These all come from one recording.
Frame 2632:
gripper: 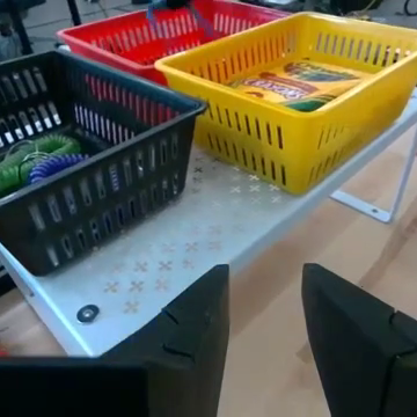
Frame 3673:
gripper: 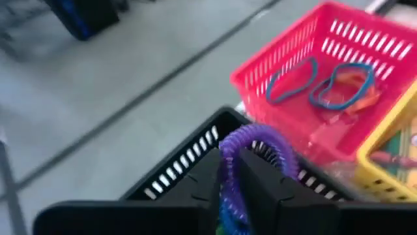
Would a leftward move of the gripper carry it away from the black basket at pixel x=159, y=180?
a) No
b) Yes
a
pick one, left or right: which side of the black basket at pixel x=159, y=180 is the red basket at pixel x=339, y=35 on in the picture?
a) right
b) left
a
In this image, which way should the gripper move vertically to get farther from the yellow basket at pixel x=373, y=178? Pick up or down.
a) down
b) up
b
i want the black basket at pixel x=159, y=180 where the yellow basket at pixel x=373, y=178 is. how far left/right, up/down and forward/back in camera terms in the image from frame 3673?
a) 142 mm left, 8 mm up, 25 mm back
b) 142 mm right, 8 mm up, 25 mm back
b
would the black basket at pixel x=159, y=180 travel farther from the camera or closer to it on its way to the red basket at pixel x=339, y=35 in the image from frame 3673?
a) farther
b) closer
a
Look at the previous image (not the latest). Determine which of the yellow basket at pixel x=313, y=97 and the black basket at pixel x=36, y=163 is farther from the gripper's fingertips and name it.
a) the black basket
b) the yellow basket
a
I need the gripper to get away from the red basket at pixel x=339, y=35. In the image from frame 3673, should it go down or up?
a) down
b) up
a
